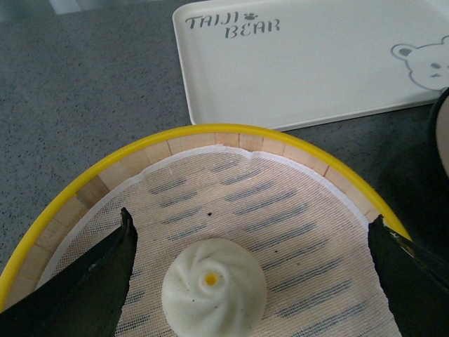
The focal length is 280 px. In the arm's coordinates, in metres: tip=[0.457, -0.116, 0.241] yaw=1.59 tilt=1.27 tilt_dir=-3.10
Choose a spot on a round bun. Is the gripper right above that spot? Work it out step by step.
Round bun: pixel (214, 286)
Going straight down, the gripper lands at: (248, 289)
Error right in the picture ≈ -0.017 m
Error up in the picture ≈ -0.001 m
Picture right, in the arm's axes = (cos(yaw), sin(yaw)) = (cos(1.59), sin(1.59)) = (-0.019, 1.000)
Picture up, in the arm's axes = (-sin(yaw), cos(yaw)) = (-1.000, -0.019)
Move = error right × picture right + error up × picture up = -0.017 × (-0.019, 1.000) + (-0.001) × (-1.000, -0.019) = (0.001, -0.017) m
Target = tip + move = (0.457, -0.116) + (0.001, -0.017) = (0.458, -0.133) m
Length of the move = √(0.001² + (-0.017)²) = 0.017 m
Lined up (within 0.02 m)? 0.017 < 0.02, so yes
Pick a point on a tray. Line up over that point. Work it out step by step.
Tray: pixel (279, 64)
Going straight down, the gripper lands at: (248, 289)
Error right in the picture ≈ 0.053 m
Error up in the picture ≈ 0.269 m
Picture right, in the arm's axes = (cos(yaw), sin(yaw)) = (cos(1.59), sin(1.59)) = (-0.019, 1.000)
Picture up, in the arm's axes = (-sin(yaw), cos(yaw)) = (-1.000, -0.019)
Move = error right × picture right + error up × picture up = 0.053 × (-0.019, 1.000) + 0.269 × (-1.000, -0.019) = (-0.270, 0.048) m
Target = tip + move = (0.457, -0.116) + (-0.270, 0.048) = (0.187, -0.068) m
Length of the move = √((-0.270)² + 0.048²) = 0.274 m
Lined up already (within 0.02 m)? 0.274 ≥ 0.02, so no
